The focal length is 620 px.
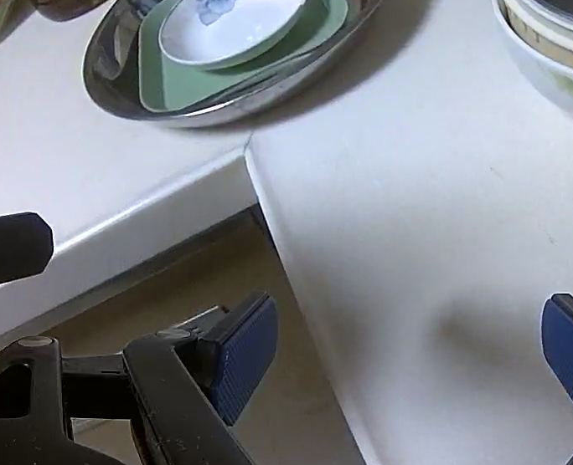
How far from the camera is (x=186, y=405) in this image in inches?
3.10

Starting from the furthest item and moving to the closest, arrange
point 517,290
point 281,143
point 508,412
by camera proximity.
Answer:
point 281,143, point 517,290, point 508,412

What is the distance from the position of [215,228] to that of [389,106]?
5.09 inches

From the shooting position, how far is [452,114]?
11.76 inches

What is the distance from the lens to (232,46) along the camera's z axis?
380mm

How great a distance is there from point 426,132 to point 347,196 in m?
0.051

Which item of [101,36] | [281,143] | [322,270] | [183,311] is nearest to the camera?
[322,270]

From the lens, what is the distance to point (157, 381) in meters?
0.085

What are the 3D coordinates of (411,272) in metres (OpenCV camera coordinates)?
(0.052, 0.017, 0.260)

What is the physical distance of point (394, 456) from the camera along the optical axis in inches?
8.65

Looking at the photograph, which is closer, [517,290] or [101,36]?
[517,290]

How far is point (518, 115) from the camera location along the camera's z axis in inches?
11.14

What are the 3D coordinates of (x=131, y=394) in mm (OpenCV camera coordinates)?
(-23, 23, 87)

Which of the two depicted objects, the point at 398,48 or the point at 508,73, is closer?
the point at 508,73

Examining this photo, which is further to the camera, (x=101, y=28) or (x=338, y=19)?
(x=101, y=28)

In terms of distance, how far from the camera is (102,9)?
1.663 feet

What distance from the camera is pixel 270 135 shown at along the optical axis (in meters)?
0.335

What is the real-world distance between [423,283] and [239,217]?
0.149 m

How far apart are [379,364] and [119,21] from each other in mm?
306

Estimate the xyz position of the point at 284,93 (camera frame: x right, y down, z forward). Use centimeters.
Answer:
(-0.2, -7.3, 32.9)

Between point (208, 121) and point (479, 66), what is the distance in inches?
5.89

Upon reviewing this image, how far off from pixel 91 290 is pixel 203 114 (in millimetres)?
141

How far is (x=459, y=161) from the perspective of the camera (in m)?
0.281
